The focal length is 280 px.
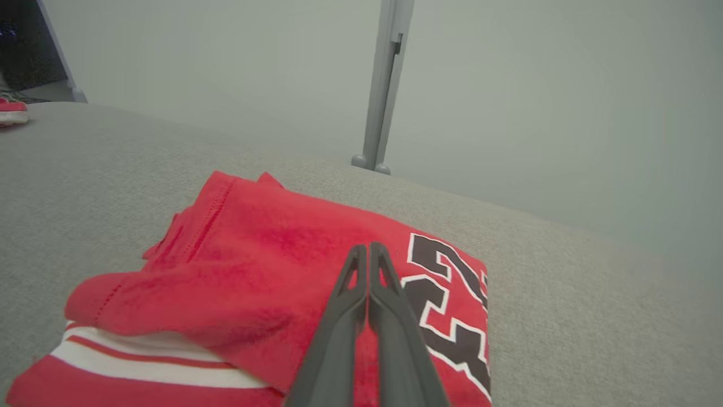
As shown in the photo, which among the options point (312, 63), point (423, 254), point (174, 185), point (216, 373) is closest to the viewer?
point (216, 373)

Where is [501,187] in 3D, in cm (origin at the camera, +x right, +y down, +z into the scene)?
(30.1, -8.3, 59.4)

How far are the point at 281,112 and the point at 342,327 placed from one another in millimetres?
707

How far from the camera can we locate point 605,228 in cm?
56.3

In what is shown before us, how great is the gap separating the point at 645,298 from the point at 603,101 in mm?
382

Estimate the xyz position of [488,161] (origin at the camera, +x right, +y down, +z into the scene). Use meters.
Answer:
(0.264, -0.135, 0.572)

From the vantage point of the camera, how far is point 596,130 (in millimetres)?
480

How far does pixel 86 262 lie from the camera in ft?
0.598

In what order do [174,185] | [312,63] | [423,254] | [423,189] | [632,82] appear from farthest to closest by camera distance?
1. [312,63]
2. [632,82]
3. [423,189]
4. [174,185]
5. [423,254]

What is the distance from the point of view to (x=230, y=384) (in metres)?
0.120

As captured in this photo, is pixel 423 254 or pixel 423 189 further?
pixel 423 189

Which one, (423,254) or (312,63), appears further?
(312,63)

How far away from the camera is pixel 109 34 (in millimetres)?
697

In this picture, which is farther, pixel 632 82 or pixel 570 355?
pixel 632 82

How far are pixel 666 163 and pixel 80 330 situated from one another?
77.2 centimetres

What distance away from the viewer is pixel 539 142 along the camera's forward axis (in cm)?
52.2

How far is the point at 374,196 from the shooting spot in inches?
11.97

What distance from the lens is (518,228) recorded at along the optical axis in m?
0.302

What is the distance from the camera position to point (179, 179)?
0.273m

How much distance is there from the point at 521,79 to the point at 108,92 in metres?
1.108

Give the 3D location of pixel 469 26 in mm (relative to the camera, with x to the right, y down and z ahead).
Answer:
(184, -341, 464)

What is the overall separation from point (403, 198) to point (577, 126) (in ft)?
1.354

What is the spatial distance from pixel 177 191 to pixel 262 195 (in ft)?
0.452
